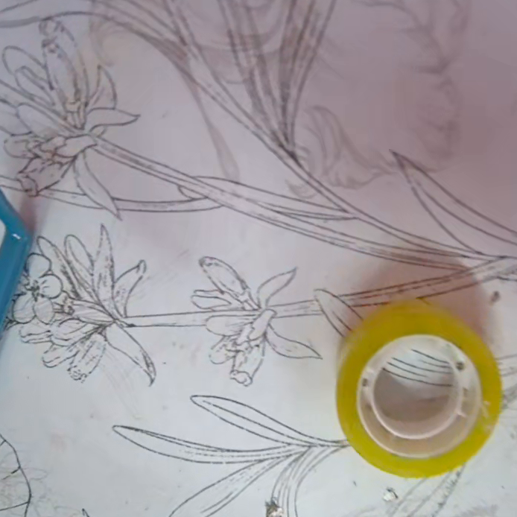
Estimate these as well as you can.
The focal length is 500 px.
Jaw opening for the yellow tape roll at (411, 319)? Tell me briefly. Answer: The breadth of the yellow tape roll at (411, 319) is about 48 millimetres.
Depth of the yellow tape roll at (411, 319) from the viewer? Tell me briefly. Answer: The distance between the lens and the yellow tape roll at (411, 319) is 141 millimetres.
